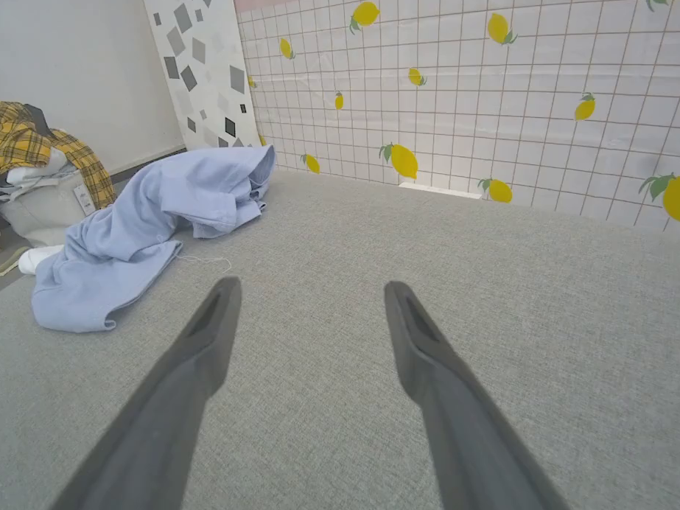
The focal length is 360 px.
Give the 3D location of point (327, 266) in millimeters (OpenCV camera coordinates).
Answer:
(-11, 10, 332)

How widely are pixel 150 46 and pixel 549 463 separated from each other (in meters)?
2.176

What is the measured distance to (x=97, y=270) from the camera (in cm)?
35.6

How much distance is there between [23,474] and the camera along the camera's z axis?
20.7cm

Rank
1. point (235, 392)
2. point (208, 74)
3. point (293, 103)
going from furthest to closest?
point (208, 74) > point (293, 103) > point (235, 392)

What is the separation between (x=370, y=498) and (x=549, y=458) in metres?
0.088

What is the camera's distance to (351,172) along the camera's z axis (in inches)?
44.65

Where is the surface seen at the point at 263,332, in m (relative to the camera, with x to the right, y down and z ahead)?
(-0.057, 0.059, 0.270)

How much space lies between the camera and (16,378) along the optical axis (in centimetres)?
26.8

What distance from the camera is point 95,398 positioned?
0.795 feet

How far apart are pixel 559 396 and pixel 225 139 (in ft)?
4.720

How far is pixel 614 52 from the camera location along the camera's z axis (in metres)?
0.673

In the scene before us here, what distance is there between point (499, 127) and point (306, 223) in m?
0.639

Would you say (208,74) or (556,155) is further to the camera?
(208,74)

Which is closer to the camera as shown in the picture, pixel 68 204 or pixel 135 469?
pixel 135 469

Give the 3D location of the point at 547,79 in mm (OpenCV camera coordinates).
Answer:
(409, -346, 751)

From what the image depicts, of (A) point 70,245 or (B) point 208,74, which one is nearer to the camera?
(A) point 70,245

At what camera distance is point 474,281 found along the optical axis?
297mm

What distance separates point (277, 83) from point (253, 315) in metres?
1.041

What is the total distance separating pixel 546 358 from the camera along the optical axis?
0.759 ft

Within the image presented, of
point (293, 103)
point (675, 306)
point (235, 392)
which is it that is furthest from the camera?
point (293, 103)

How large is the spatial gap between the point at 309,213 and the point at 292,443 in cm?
27.5

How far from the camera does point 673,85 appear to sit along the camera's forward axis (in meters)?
0.649
